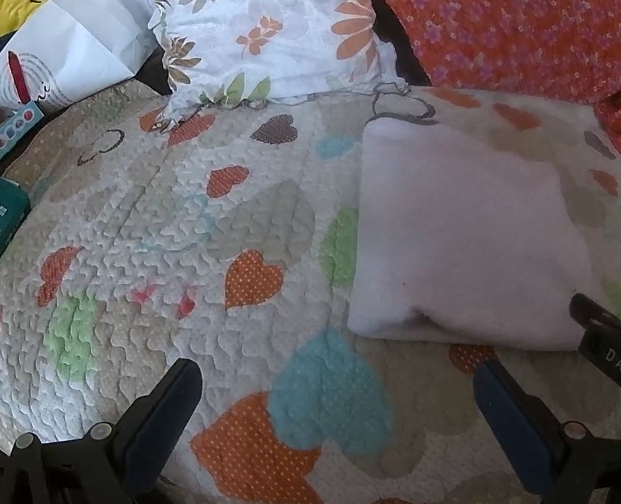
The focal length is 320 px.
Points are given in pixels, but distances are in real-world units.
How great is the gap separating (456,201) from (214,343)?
0.232 metres

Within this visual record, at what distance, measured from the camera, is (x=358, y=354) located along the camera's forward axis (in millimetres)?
221

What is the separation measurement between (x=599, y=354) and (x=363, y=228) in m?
0.186

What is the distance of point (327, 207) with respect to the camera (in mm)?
329

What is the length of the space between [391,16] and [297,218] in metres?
0.453

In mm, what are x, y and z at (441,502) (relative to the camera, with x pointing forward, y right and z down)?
(147, 81, 160)

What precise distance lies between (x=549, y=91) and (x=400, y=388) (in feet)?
2.234

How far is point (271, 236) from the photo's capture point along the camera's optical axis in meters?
0.313

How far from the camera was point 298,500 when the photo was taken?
16.5 centimetres

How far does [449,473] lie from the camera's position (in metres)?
0.157

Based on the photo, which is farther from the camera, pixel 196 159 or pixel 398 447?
pixel 196 159

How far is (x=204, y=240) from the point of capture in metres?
0.325

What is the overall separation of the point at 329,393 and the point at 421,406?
6.4 centimetres

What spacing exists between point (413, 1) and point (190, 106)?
17.65 inches

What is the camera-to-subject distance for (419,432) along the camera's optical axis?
17.8 centimetres

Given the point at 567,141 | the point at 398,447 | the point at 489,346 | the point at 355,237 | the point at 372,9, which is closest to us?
the point at 398,447

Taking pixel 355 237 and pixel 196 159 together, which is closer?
pixel 355 237

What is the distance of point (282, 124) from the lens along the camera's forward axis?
46.0 centimetres

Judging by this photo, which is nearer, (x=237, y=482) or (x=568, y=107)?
(x=237, y=482)

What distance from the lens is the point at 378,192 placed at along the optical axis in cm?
26.2

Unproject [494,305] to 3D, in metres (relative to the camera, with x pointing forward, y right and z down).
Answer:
(0.196, 0.128, 0.037)

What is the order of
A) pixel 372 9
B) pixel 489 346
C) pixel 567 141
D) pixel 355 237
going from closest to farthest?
pixel 489 346, pixel 355 237, pixel 567 141, pixel 372 9

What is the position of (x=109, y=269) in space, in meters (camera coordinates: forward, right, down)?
(0.310, -0.226, 0.017)
